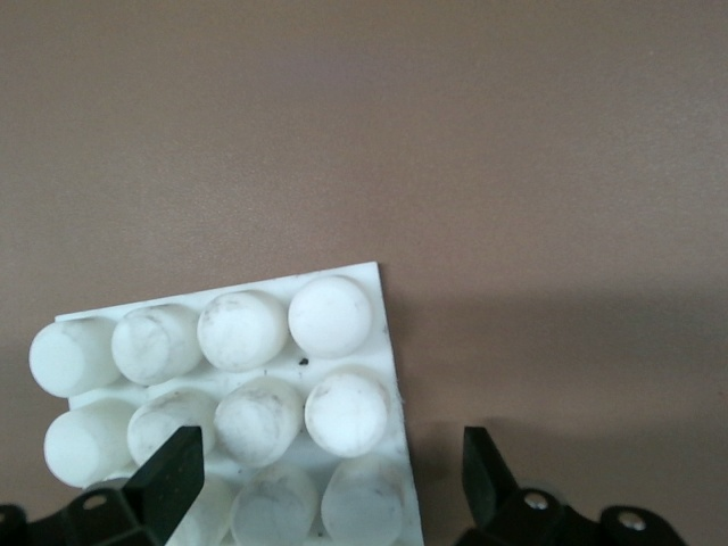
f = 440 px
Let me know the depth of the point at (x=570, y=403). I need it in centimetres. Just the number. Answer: 15.3
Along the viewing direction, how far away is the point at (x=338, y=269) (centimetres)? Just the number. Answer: 16.1
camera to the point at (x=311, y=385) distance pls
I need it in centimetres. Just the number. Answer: 16.2
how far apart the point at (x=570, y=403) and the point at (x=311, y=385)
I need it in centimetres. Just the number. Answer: 9.2
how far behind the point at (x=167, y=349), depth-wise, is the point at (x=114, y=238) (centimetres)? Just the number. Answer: 2.5
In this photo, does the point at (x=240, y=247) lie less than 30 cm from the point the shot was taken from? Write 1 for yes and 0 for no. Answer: 1
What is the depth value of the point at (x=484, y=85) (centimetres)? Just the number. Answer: 15.5
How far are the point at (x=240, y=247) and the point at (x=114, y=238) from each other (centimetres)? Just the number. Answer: 5.3
